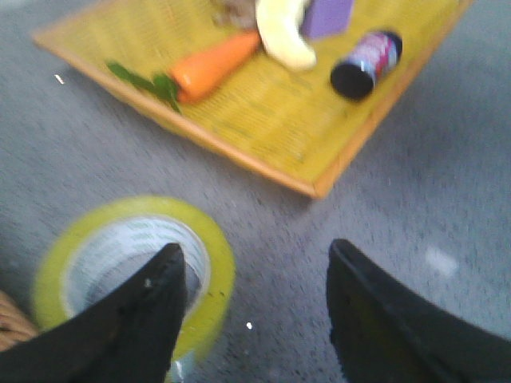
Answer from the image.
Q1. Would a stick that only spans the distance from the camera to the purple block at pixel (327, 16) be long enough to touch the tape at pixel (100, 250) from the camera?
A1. yes

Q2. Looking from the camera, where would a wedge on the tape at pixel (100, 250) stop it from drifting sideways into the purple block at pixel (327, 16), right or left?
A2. right

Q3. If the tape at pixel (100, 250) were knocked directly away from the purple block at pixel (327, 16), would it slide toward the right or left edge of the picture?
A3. left

